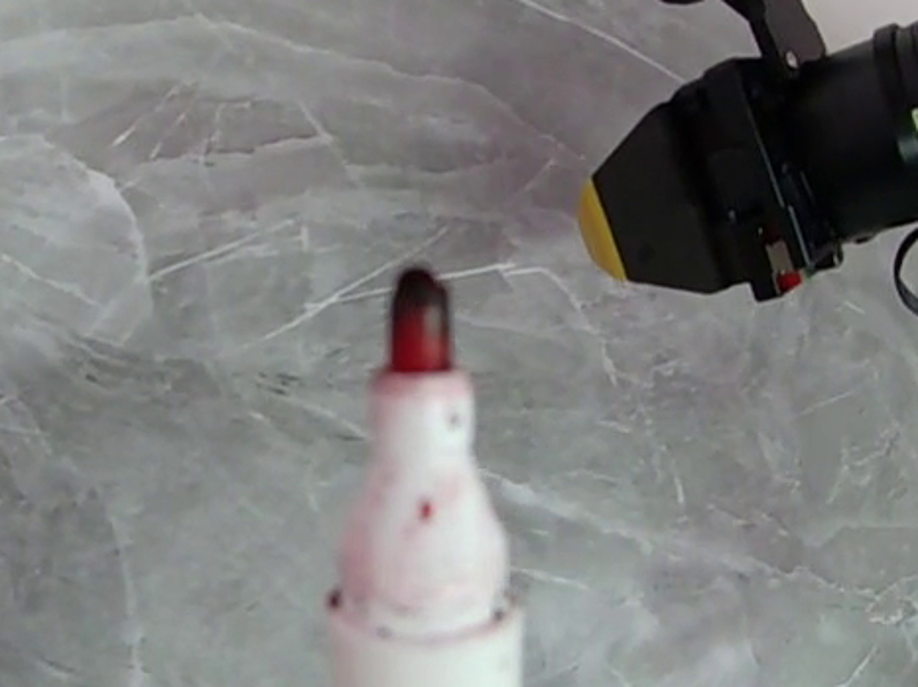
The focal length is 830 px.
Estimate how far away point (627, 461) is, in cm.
33.8
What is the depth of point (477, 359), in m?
0.328
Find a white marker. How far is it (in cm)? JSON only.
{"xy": [424, 617], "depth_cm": 5.5}
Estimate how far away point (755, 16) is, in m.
0.218
